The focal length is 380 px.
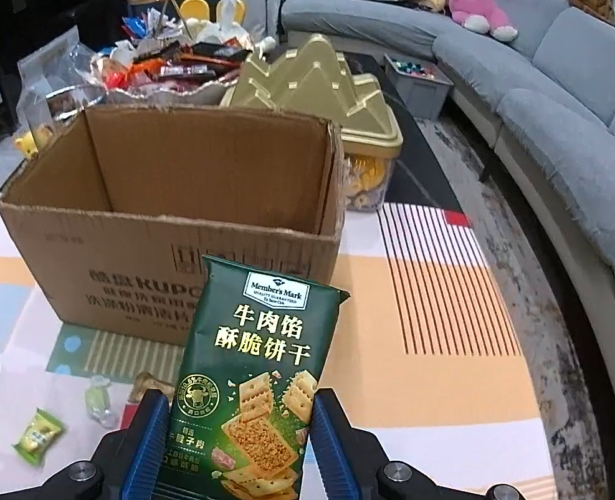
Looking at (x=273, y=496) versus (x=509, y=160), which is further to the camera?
(x=509, y=160)

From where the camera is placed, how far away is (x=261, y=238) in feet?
0.667

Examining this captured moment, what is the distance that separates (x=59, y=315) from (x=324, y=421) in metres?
0.303

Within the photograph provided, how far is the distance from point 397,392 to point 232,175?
0.799 ft

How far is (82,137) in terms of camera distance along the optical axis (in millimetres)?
304

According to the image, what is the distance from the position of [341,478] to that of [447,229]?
1.433 feet

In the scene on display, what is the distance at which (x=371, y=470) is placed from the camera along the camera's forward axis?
0.074 m

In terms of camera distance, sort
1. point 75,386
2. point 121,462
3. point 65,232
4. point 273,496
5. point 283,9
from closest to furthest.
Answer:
point 121,462 → point 273,496 → point 65,232 → point 75,386 → point 283,9

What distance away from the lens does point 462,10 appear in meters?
1.823

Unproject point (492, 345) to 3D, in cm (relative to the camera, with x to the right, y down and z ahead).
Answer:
(19.5, 9.0, 35.6)

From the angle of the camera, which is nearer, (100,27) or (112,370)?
(112,370)

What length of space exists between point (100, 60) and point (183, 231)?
0.486m

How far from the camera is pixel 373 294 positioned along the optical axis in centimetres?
38.0

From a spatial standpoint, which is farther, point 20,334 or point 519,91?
point 519,91

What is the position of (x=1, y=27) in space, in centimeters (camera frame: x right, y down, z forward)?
(-125.5, -105.7, 107.6)

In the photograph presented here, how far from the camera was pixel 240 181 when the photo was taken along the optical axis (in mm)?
354

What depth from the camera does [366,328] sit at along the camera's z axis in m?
0.350

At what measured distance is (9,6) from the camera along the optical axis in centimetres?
98.8

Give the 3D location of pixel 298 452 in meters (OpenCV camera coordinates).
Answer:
(-0.001, 0.061, 0.105)

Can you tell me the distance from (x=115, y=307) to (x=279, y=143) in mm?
193

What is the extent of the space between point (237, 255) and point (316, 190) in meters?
0.159

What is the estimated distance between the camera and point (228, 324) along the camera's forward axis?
0.386 feet

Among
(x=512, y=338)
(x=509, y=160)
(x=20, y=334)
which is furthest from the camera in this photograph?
(x=509, y=160)
